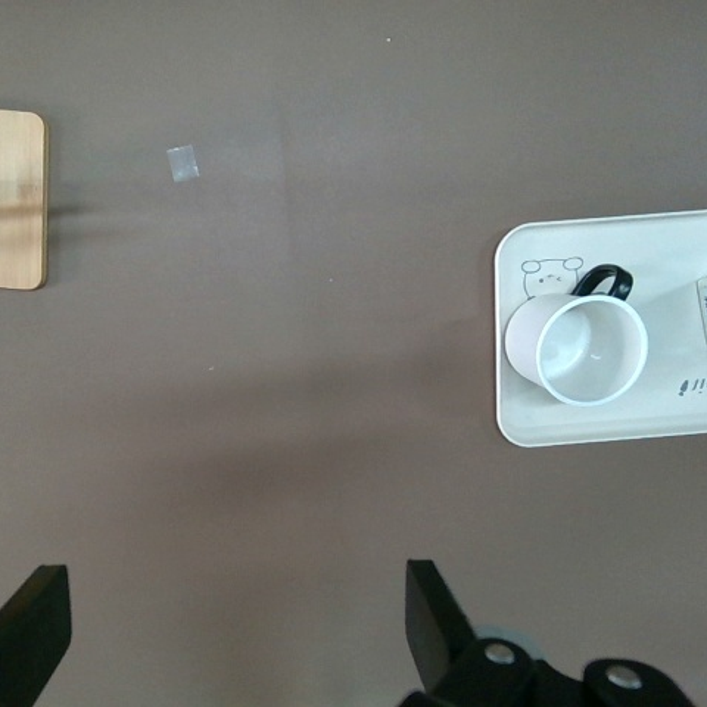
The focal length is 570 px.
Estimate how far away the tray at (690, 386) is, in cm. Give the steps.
Real size ≈ 22.0 cm
Edge pixels: (613, 218), (629, 437)
Size in the image = √((629 − 613)² + (437 − 218)²) = 220 px
Depth = focal length × real size ÷ size in the image = 570 × 22.0 ÷ 220 = 57.0 cm
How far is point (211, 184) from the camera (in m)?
0.531
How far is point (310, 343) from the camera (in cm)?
55.8
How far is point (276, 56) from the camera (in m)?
0.513
